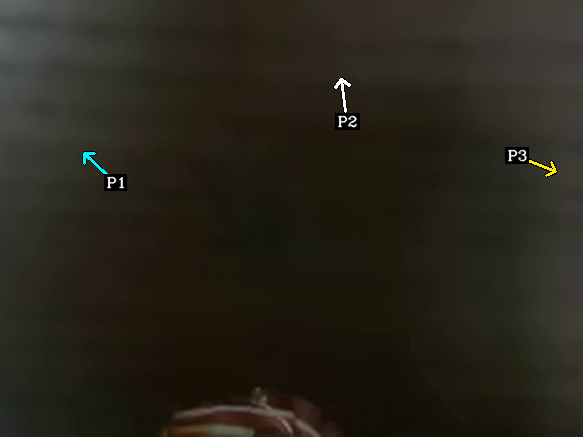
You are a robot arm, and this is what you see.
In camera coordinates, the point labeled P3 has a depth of 92 mm.
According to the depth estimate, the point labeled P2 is 90 mm from the camera.
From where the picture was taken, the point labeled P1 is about 89 mm away.
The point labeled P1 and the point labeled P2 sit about 28 mm from each other.
